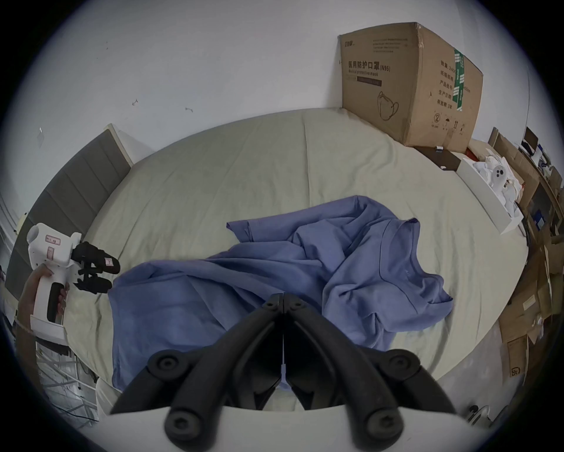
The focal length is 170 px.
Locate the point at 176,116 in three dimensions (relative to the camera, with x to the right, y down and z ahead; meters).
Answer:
(-0.637, -0.662, 0.731)

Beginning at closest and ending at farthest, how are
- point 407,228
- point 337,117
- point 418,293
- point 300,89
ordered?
point 418,293
point 407,228
point 337,117
point 300,89

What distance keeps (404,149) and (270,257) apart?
0.585 meters

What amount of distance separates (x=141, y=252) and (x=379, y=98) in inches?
38.58

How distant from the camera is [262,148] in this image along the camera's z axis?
0.500 meters

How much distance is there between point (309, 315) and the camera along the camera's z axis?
0.079 meters

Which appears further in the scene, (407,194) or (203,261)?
(407,194)

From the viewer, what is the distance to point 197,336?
0.178m

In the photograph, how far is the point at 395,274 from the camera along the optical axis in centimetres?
19.5

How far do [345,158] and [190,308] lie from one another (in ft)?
1.579

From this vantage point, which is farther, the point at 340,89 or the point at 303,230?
the point at 340,89

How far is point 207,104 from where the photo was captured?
730 millimetres

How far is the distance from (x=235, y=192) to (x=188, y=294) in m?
0.238

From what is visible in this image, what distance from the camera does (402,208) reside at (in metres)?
0.282

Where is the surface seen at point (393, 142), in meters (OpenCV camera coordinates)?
(0.411, -0.307, 0.474)

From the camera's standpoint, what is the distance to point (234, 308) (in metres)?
0.196

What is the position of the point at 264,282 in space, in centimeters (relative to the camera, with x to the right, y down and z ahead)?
(-2.2, 7.2, 20.7)

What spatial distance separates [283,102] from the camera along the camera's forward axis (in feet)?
2.630

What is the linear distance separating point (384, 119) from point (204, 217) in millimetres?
761

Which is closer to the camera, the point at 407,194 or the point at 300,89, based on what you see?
the point at 407,194

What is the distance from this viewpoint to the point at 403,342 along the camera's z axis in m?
0.145

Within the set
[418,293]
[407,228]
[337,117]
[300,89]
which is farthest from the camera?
[300,89]

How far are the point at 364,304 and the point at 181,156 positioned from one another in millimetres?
807
